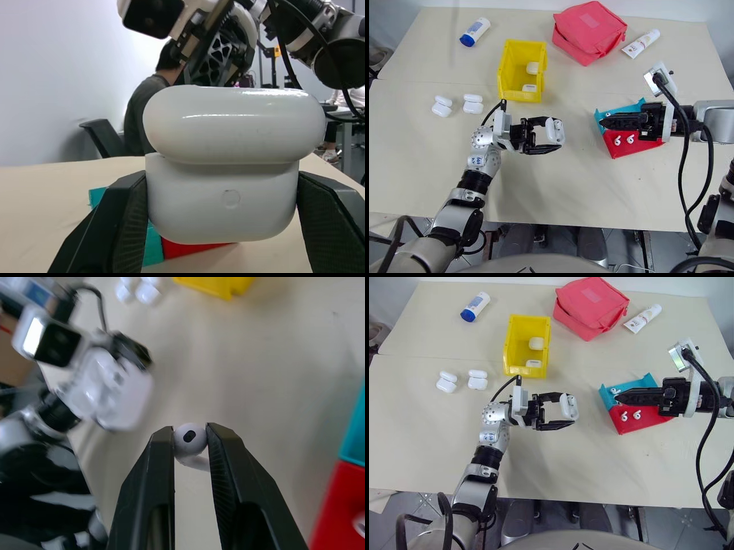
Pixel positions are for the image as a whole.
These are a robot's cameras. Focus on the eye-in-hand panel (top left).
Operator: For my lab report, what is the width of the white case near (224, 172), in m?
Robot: The width of the white case near (224, 172) is 0.050 m.
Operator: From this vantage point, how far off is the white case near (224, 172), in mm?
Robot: The white case near (224, 172) appears at a camera distance of 87 mm.
